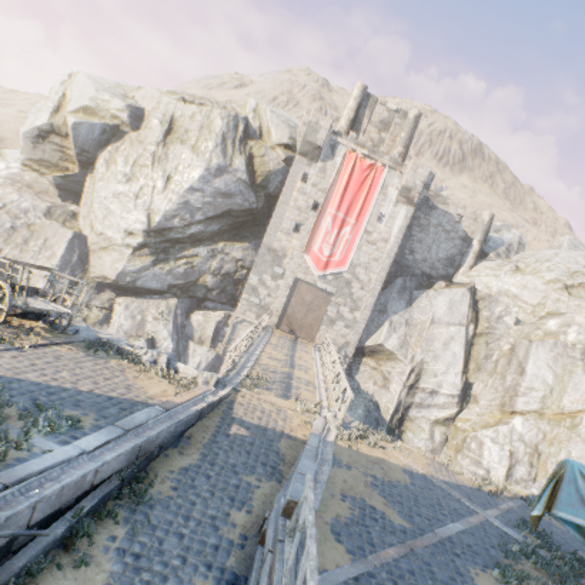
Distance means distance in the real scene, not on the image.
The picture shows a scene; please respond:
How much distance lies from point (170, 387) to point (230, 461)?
10.1 feet

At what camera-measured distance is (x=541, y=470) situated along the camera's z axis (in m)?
23.0

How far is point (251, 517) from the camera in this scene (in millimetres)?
9802

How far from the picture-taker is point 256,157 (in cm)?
3561

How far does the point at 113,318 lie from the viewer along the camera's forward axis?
3283cm

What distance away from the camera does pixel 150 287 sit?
109 ft

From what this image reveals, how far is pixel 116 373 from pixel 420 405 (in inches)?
900

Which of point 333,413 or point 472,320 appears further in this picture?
point 472,320

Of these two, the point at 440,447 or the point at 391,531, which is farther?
the point at 440,447

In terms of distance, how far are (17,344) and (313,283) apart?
2266 centimetres

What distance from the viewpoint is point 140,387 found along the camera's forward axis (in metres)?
12.6

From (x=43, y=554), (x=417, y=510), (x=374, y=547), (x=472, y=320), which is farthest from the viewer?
(x=472, y=320)

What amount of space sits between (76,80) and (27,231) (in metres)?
13.0

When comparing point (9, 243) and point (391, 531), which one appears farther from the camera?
point (9, 243)

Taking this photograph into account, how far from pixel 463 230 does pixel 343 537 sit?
104 feet

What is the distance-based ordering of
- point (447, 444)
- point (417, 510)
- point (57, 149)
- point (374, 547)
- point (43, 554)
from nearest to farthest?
point (43, 554), point (374, 547), point (417, 510), point (447, 444), point (57, 149)

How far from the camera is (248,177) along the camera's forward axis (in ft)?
113

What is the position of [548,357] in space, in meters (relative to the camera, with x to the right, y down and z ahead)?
(16.32, 4.09, 26.85)

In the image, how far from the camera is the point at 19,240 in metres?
33.6

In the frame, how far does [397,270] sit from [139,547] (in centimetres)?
3067

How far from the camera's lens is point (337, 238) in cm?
3297

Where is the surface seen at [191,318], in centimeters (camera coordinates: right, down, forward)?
(-699, 208, 3413)

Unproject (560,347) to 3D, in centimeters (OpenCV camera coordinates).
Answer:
(1709, 346, 2690)
